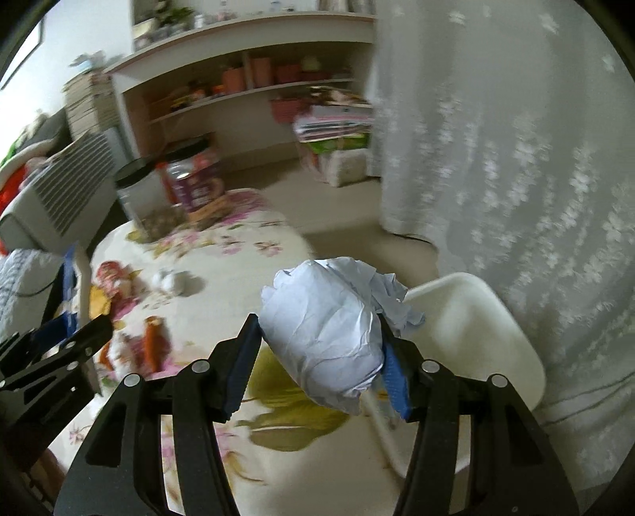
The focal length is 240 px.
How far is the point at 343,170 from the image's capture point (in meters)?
0.96

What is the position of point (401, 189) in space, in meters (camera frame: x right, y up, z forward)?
(0.232, 0.192, 0.630)

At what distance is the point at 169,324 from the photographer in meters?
0.29

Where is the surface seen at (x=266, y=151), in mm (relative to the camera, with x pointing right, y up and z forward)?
(-283, 594, 1241)

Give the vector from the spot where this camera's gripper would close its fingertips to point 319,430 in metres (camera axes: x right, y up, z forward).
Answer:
(0.001, -0.128, 0.066)

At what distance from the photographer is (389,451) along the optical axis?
17.0cm

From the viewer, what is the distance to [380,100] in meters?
0.72

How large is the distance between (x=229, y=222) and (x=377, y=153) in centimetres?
72.7

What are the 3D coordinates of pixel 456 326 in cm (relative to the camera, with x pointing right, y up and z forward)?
(23.8, -11.5, 36.2)

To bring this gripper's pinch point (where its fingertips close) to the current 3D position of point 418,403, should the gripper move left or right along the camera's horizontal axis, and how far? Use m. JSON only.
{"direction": "right", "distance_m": 0.030}

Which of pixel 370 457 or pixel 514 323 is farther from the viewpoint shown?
pixel 514 323

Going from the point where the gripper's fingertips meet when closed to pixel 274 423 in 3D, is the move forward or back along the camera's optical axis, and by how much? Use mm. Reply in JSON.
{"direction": "forward", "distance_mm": 72}

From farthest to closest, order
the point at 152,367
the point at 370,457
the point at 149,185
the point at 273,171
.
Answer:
the point at 273,171, the point at 149,185, the point at 152,367, the point at 370,457

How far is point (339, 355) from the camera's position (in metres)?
0.09

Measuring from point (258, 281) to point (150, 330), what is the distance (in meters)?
0.17

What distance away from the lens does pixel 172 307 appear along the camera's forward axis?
0.31 meters

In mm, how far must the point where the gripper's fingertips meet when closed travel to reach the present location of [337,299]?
32

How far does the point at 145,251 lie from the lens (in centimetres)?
40.3

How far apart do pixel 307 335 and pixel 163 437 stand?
25.1 cm

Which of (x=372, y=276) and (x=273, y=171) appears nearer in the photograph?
(x=372, y=276)

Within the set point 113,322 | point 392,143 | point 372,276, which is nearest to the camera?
point 372,276

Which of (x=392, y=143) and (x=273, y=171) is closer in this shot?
(x=392, y=143)

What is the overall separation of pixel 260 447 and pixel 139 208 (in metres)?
0.44

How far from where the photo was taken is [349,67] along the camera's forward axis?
88.8 centimetres

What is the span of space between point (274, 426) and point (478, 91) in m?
0.62

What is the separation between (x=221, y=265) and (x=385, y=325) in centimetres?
31.7

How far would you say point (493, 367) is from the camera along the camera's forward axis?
281mm
